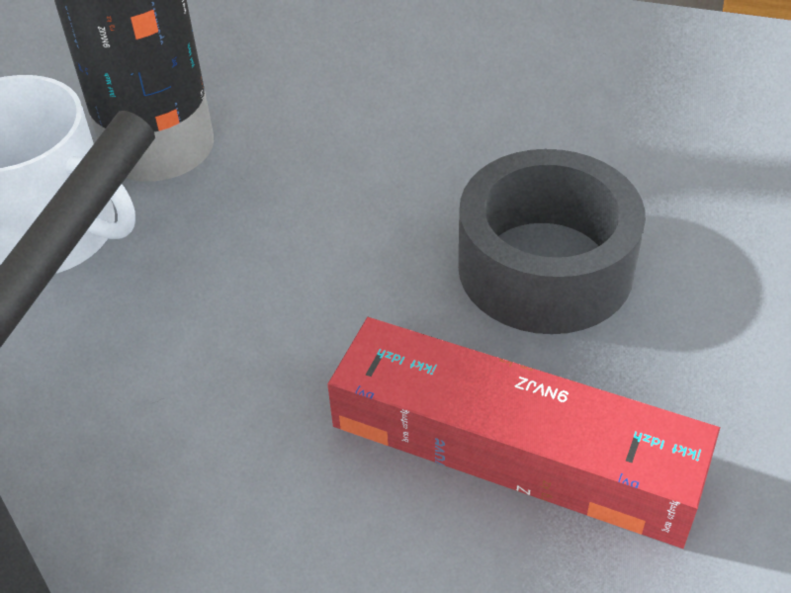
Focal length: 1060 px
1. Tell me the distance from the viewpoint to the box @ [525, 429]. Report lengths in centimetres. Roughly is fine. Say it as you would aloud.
fifty-one centimetres
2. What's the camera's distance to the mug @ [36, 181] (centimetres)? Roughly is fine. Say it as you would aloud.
sixty centimetres
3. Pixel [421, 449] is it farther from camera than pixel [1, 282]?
yes
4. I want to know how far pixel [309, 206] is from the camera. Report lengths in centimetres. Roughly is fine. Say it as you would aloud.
sixty-eight centimetres
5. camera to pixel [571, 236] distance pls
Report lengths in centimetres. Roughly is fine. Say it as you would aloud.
sixty-six centimetres
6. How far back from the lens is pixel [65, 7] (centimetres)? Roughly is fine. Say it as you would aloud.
sixty-one centimetres
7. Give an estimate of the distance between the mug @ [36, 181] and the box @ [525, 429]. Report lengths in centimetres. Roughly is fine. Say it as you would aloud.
thirty-one centimetres
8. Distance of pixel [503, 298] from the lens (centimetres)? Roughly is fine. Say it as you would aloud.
fifty-nine centimetres
